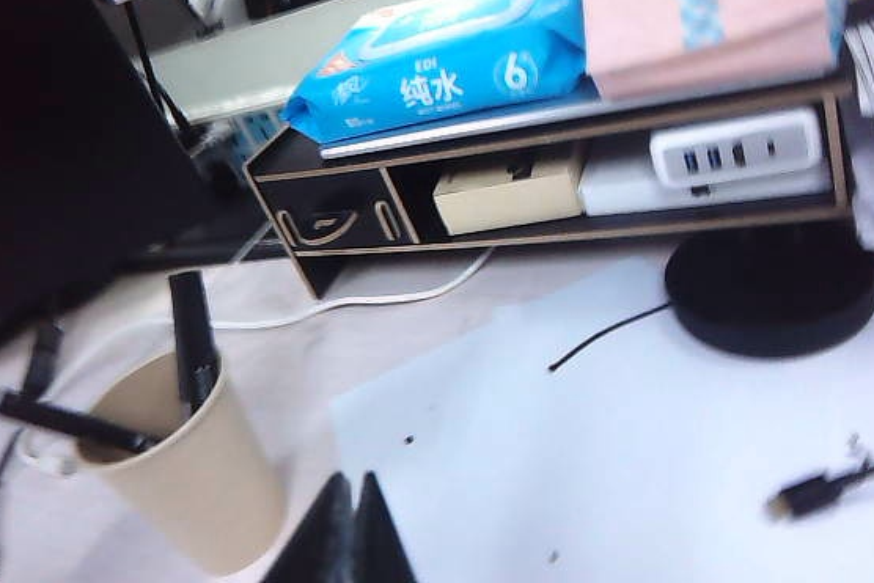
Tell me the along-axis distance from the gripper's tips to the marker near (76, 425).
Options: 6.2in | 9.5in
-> 6.2in
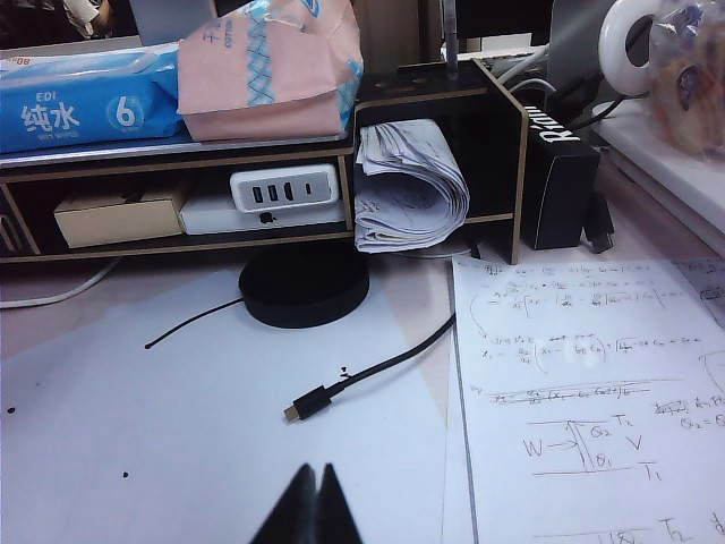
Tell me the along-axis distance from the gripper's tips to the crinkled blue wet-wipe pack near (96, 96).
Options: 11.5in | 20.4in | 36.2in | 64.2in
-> 11.5in
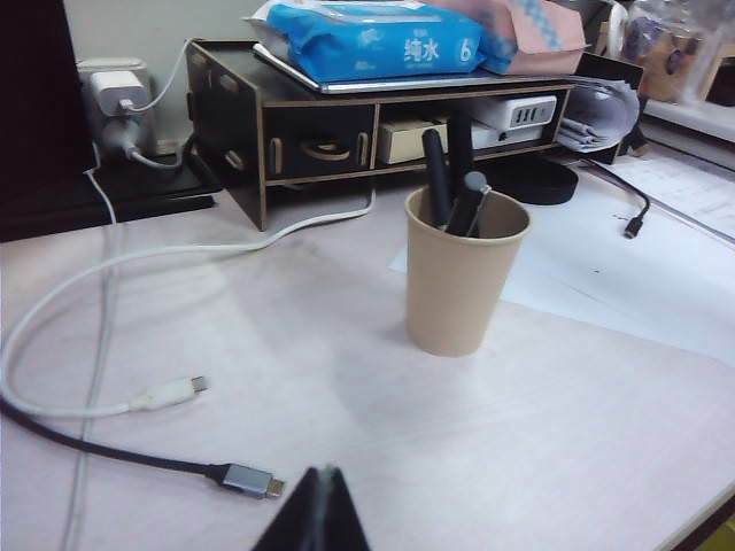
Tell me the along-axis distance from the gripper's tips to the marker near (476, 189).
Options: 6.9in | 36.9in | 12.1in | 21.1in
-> 6.9in
